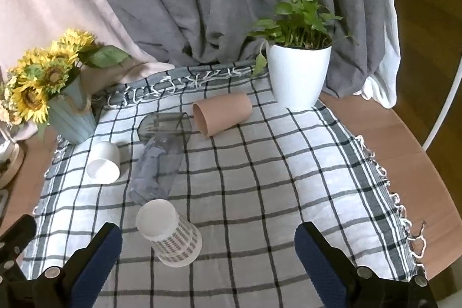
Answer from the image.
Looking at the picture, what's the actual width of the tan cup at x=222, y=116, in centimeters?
Roughly 6.7 centimeters.
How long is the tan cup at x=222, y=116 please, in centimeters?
12.0 centimeters end to end.
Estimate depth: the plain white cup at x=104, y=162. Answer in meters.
0.391 meters.
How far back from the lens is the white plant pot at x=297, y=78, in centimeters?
It's 40.7 centimeters away.
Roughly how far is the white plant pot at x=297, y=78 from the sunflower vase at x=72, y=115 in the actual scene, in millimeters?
Straight line: 503 millimeters.
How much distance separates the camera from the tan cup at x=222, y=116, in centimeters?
42.5 centimeters.
